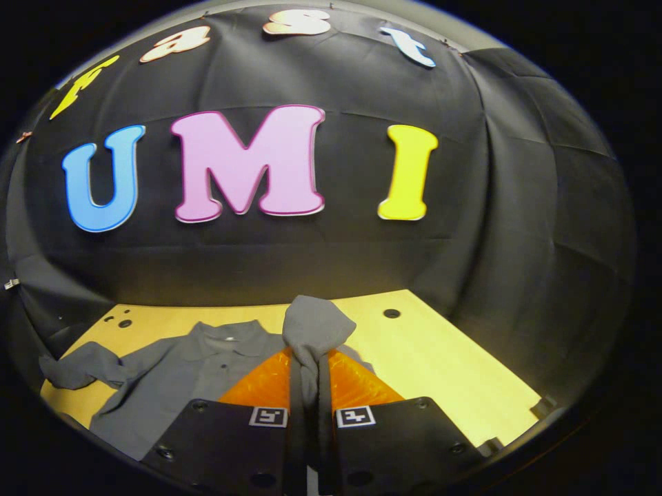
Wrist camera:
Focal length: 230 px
Query: What depth would a depth sensor at the camera report for the yellow table located at <448, 371>, in cm?
Result: 33.2 cm.
Query: Which one is more distant from the lens: the surface at <443, 207> or the surface at <353, 383>?
Result: The surface at <443, 207>.
Query: Tell me which of the surface at <369, 243> and the surface at <252, 404> sits nearer to the lens.
Result: The surface at <252, 404>.
Query: Work out which of the surface at <340, 361> and the surface at <484, 194> is closer to the camera.
Result: The surface at <340, 361>.
Query: How long would a straight line from the surface at <369, 243> to the yellow table located at <448, 371> be, in cm?
Result: 42.1 cm.
Query: What's the spatial distance between the surface at <353, 383> and the surface at <338, 164>, in cm?
Result: 49.1 cm.
